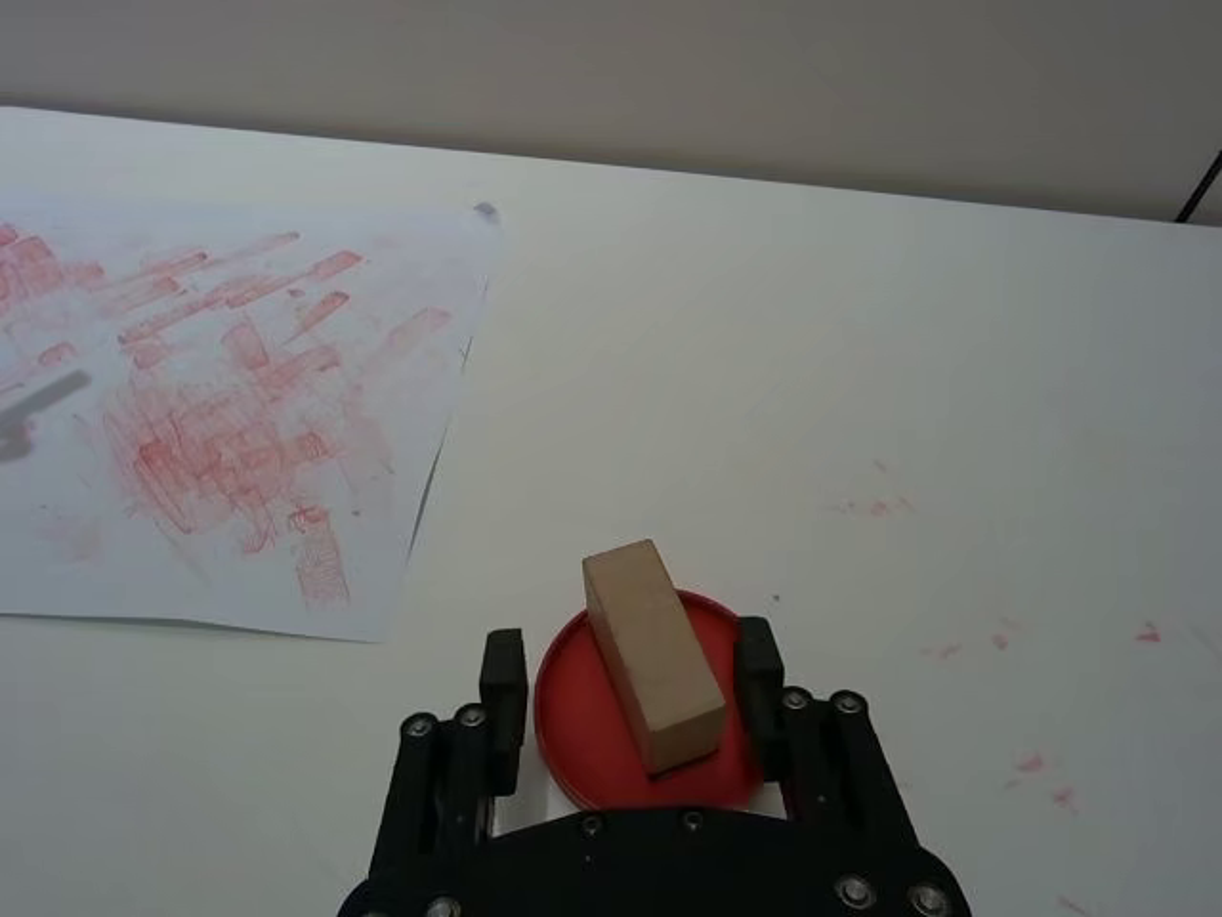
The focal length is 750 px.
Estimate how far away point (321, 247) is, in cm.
31.3
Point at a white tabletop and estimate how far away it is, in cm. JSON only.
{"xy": [919, 381], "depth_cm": 27.0}
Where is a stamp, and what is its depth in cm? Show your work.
Pixel: (652, 640)
Endpoints: (613, 549), (695, 761)
Size in the image = √((695 - 613)² + (761 - 549)²) = 227 px
True size ≈ 5.1 cm
Depth = focal length · true size / size in the image = 750 · 5.1 / 227 = 16.9 cm
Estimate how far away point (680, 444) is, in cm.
25.6
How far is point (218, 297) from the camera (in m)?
0.295
